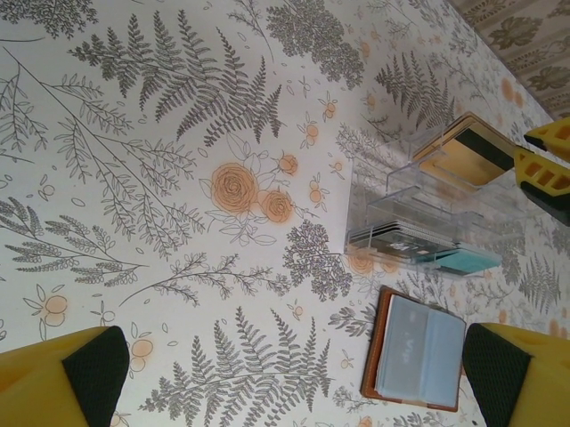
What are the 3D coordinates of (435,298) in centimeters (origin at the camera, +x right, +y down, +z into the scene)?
(17.3, 9.9, 40.4)

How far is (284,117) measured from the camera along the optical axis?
12.05 inches

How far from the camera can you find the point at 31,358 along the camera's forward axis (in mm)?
73

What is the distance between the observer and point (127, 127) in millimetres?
232

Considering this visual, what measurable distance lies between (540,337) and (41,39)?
0.28 meters

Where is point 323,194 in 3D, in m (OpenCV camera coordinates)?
(0.033, -0.018, 0.323)

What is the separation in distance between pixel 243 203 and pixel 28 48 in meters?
0.17

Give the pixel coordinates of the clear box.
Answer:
(374, 190)

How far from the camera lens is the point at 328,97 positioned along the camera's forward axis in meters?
0.34

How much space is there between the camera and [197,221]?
253 millimetres

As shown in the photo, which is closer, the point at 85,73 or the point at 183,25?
the point at 85,73

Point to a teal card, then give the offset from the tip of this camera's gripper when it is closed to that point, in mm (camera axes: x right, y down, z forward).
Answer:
(465, 260), offset (186, 15, 271)

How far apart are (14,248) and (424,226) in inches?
11.86

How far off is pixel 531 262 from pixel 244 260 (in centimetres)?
51.2

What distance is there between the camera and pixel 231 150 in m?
0.27

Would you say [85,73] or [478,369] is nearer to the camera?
[478,369]

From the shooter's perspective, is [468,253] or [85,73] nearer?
[85,73]

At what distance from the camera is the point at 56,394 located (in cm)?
6.9

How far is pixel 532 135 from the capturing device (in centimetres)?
25.7
